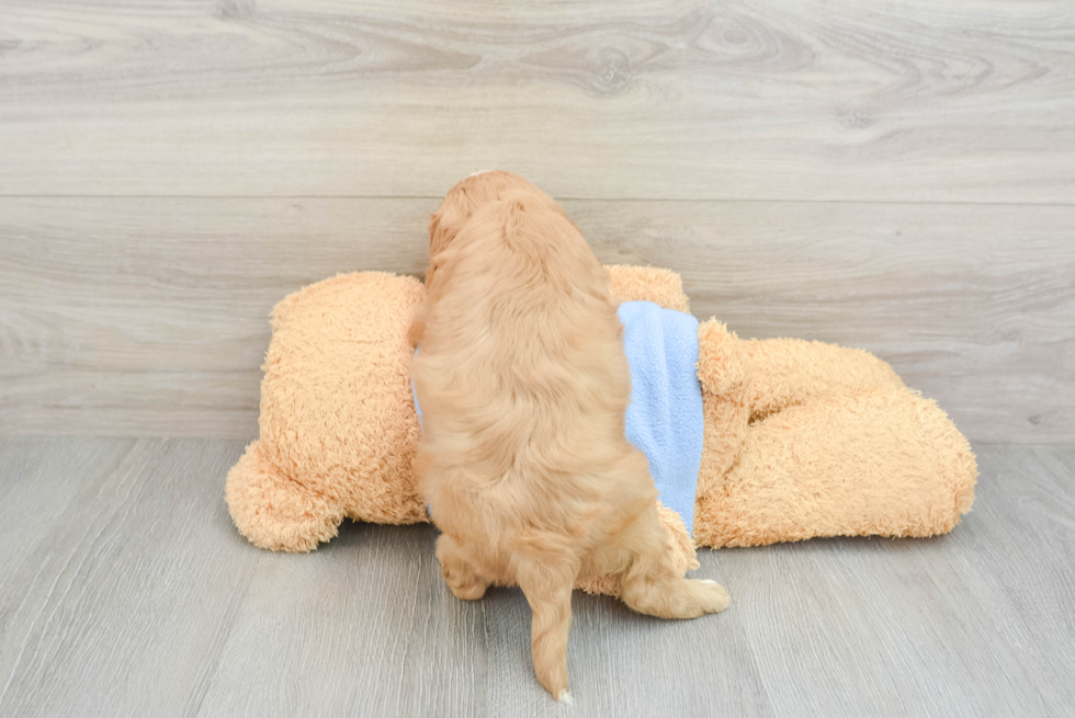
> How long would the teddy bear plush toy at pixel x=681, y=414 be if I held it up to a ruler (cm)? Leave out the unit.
45.4
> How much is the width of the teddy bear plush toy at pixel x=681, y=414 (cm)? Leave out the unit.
20.8
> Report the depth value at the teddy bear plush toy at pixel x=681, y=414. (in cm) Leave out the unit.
60.8
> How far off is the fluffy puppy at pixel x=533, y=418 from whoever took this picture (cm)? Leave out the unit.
52.9
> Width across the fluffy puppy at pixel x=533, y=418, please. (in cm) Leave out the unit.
11.7
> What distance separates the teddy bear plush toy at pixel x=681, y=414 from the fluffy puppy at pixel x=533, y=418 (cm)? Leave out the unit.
12.0
